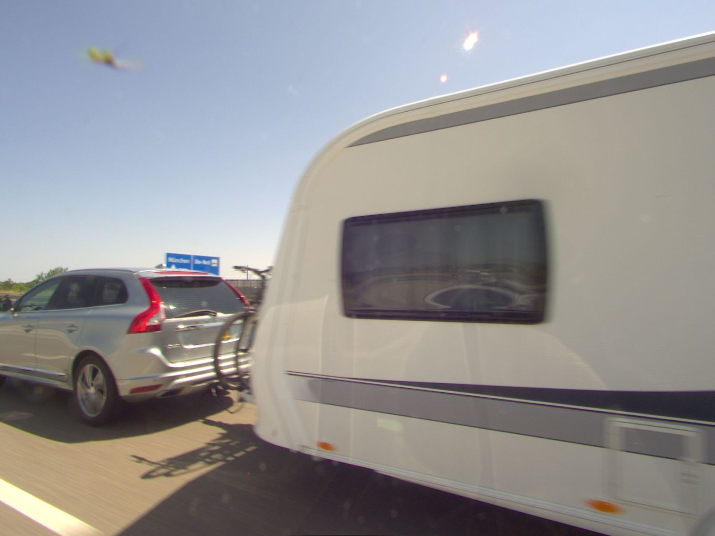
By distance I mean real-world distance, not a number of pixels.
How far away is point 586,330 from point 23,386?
6053 mm

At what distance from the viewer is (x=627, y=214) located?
7.00 feet

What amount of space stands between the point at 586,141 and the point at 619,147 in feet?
0.46

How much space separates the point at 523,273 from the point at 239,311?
99.2 inches

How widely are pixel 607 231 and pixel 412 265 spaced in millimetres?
968

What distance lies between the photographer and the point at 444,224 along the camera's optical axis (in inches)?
96.4

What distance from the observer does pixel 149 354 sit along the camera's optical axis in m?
3.93

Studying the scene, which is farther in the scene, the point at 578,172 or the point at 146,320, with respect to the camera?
the point at 146,320

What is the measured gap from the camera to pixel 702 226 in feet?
6.51

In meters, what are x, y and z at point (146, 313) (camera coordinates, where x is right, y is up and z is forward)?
(-2.05, -0.43, 4.17)

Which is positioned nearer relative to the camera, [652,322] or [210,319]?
[652,322]

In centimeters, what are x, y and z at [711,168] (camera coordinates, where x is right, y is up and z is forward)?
(145, 39, 187)

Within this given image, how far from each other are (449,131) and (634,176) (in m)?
0.87

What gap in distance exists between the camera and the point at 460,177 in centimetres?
242

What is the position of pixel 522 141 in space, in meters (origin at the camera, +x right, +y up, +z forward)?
(0.83, 0.61, 2.27)

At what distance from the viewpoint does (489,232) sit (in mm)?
2334

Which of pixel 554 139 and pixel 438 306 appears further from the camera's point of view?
pixel 438 306

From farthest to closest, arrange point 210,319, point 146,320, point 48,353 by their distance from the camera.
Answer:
point 48,353 → point 146,320 → point 210,319

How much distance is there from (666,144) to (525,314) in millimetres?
950

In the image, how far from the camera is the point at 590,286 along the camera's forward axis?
218 centimetres

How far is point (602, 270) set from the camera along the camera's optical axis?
218 cm

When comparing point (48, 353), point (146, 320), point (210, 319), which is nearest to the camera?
point (210, 319)

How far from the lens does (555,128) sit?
2.20 meters
